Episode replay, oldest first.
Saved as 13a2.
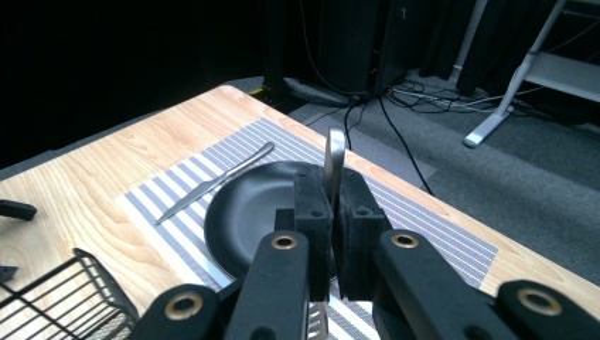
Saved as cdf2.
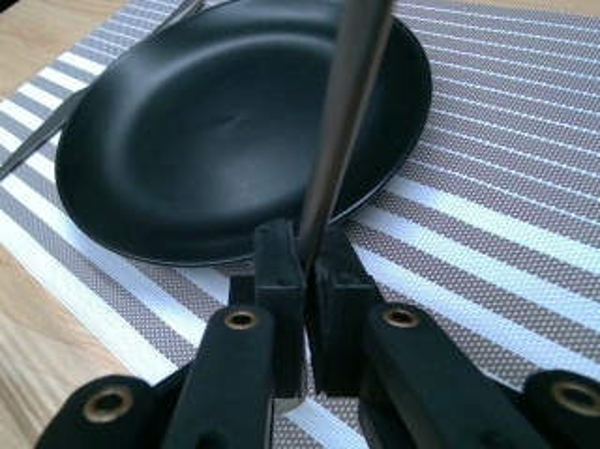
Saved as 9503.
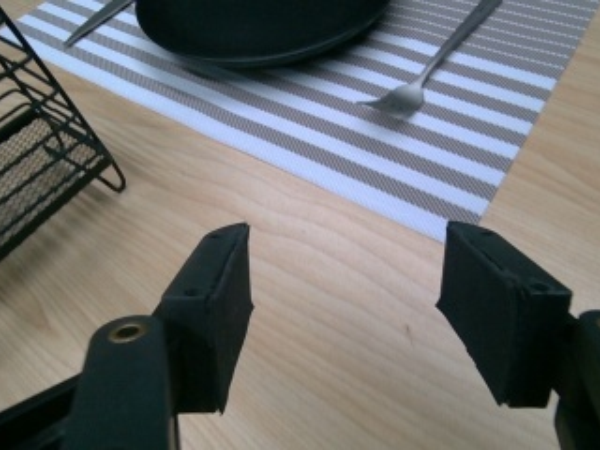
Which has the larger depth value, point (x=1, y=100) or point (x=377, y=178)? point (x=1, y=100)
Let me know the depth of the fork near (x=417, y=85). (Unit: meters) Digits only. 0.27
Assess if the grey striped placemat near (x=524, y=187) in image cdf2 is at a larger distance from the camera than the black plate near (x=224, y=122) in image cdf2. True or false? false
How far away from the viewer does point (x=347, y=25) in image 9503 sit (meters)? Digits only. 0.30
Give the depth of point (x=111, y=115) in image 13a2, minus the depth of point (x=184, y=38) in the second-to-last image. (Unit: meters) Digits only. 1.04
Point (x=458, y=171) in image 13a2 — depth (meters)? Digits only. 1.43
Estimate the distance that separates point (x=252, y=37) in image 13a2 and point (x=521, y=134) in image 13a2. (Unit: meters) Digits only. 1.54
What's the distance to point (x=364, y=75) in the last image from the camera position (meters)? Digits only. 0.29
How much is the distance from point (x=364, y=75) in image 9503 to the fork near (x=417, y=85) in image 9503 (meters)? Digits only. 0.04
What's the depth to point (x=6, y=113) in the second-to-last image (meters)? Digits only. 0.31
